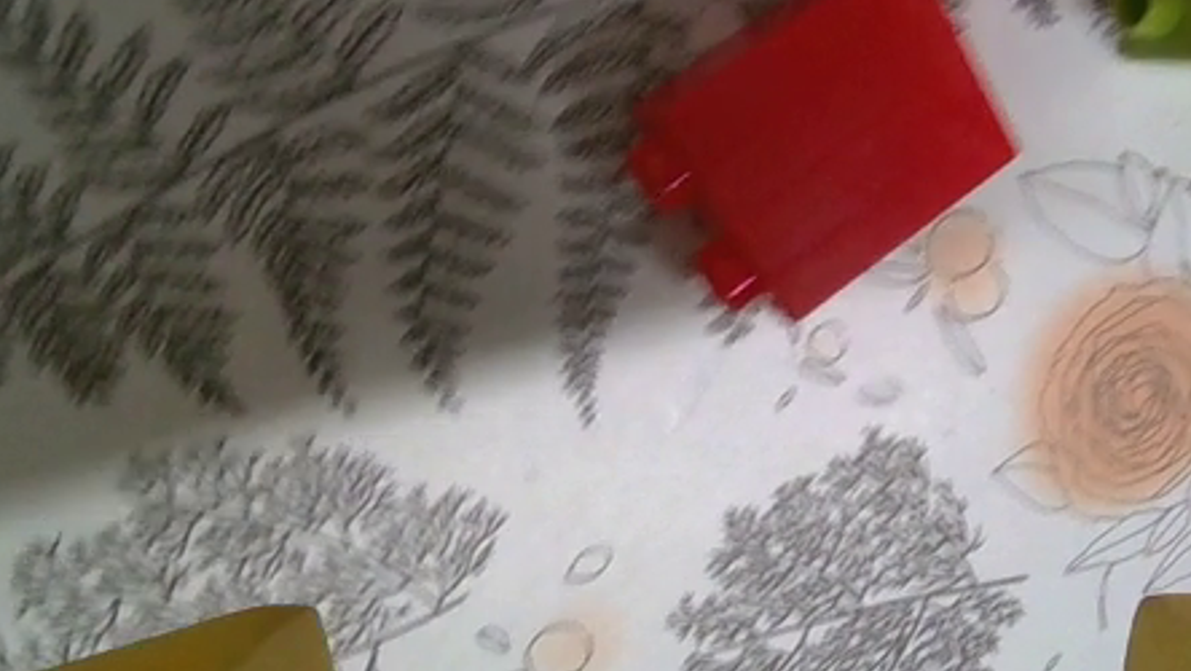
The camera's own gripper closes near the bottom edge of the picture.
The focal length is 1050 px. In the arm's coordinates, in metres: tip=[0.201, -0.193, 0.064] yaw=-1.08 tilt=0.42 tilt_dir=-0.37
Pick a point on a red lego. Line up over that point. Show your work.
Red lego: at (838, 127)
Where the gripper would land: (604, 454)
Offset right in the image: about 0.027 m
Offset up in the image: about 0.044 m
Image right, in the arm's axes = (cos(yaw), sin(yaw)) = (cos(-1.08), sin(-1.08)) = (0.471, -0.882)
Image up, in the arm's axes = (-sin(yaw), cos(yaw)) = (0.882, 0.471)
Move = offset right * image right + offset up * image up = 0.027 * (0.471, -0.882) + 0.044 * (0.882, 0.471) = (0.052, -0.003) m
Target = tip + move = (0.201, -0.193) + (0.052, -0.003) = (0.253, -0.196) m
Distance to move = sqrt(0.052^2 + (-0.003)^2) = 0.052 m
Lined up to begin with (within 0.02 m)? 0.052 >= 0.02, so no
